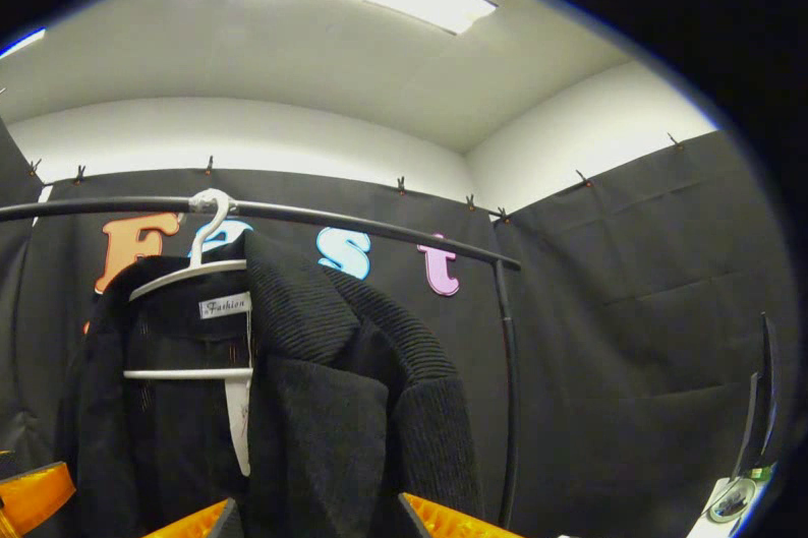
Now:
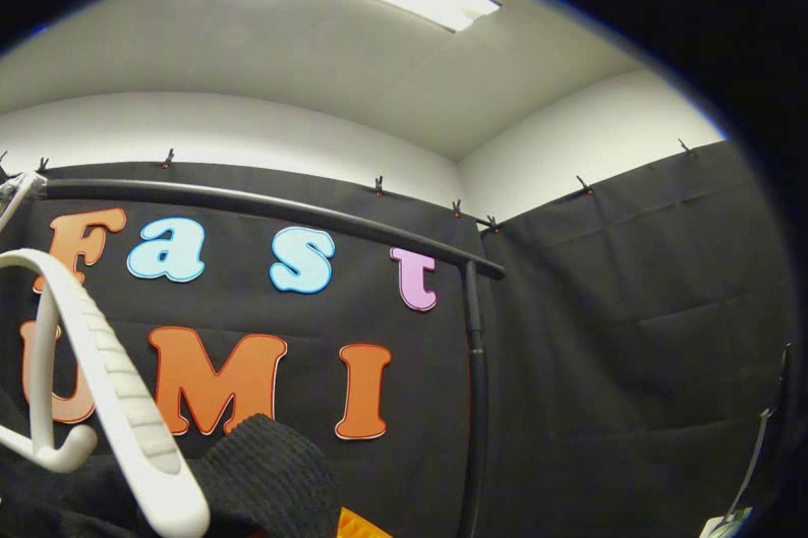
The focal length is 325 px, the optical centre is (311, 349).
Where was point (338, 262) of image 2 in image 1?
[374, 256]
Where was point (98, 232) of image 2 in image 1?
[153, 235]
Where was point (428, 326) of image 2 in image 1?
[454, 309]
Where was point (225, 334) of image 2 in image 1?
hidden
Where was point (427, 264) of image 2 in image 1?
[449, 255]
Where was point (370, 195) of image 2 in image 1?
[394, 194]
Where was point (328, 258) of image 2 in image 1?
[365, 253]
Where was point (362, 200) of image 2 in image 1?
[387, 199]
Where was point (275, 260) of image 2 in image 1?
[320, 256]
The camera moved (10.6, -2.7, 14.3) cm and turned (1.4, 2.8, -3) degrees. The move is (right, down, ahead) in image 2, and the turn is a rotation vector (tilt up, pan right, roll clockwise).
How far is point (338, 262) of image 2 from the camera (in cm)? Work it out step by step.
Match in image 1: (374, 256)
Lens distortion: too large to triangulate
Depth by eye ≈ 99.4 cm
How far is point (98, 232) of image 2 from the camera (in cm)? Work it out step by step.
Match in image 1: (153, 235)
Lens distortion: too large to triangulate
Depth by eye ≈ 80.0 cm
